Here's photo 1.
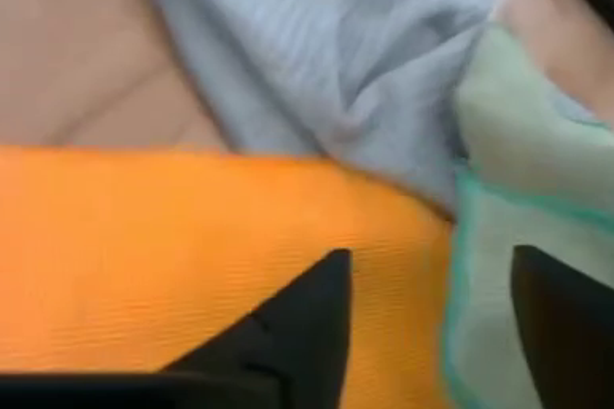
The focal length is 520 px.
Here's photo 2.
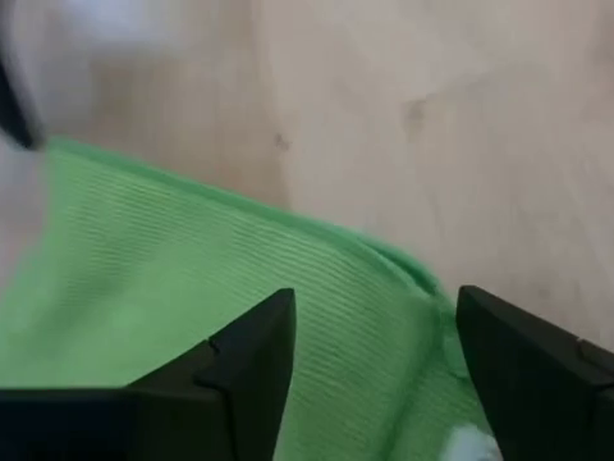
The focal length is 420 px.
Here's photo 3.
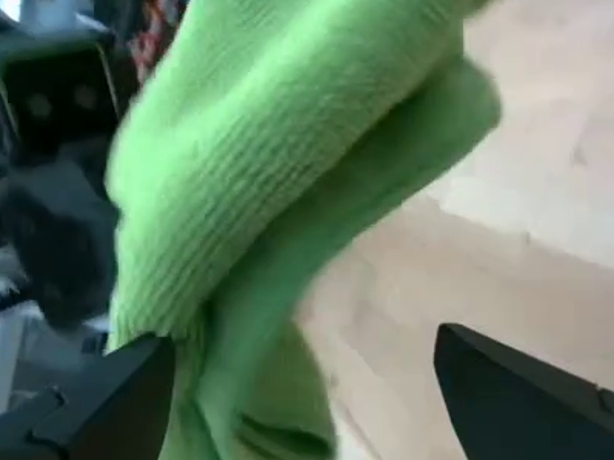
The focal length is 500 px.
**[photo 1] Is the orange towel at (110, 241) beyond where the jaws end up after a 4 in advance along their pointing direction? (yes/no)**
no

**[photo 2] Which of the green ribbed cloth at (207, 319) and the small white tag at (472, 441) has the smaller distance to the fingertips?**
Closest is the small white tag.

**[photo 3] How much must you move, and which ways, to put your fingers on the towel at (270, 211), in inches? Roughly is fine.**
0 in left, 1 in up and 0 in forward.

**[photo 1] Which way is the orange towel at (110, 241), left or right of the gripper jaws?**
Left, that's it.

